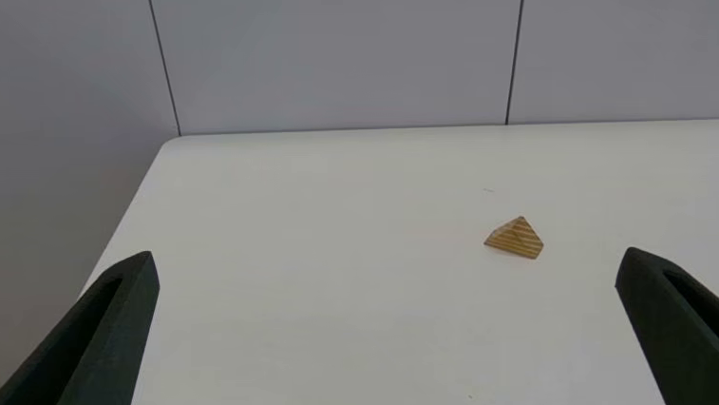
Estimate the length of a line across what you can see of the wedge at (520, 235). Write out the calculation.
Actual span ≈ 4.3 cm
Edges: (495, 229), (543, 242)
Span in the image = √((543 − 495)² + (242 − 229)²) = 50 px
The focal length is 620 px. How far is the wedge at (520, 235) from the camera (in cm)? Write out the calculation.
Depth = focal length × actual span ÷ span in the image = 620 × 4.3 ÷ 50 = 53.3 cm
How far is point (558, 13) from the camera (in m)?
0.646
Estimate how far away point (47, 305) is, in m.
0.906
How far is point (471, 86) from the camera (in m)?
0.697
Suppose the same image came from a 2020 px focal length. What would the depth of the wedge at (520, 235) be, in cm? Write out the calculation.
Depth = focal length × actual span ÷ span in the image = 2020 × 4.3 ÷ 50 = 173.7 cm
